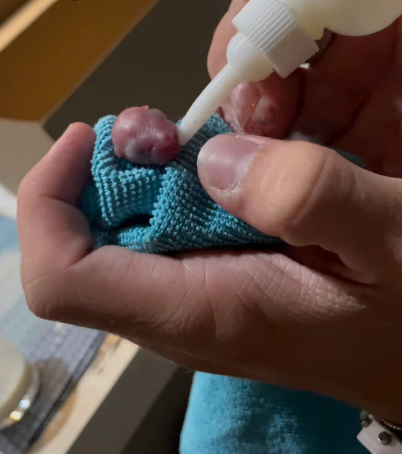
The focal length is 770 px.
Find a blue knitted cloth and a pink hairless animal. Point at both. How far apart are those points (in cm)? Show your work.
Blue knitted cloth: at (159, 201), depth ~ 21.0 cm
Pink hairless animal: at (145, 137), depth ~ 20.8 cm
Offset in the image plane ~ 1.8 cm
Depth offset = 21.0 - 20.8 = 0.2 cm
Distance = sqrt(offset in the image plane**2 + depth offset**2) = sqrt(1.8**2 + 0.2**2) = 1.8 cm
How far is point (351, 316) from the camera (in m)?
0.212
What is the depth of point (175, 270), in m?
0.216
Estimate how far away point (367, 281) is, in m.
0.201
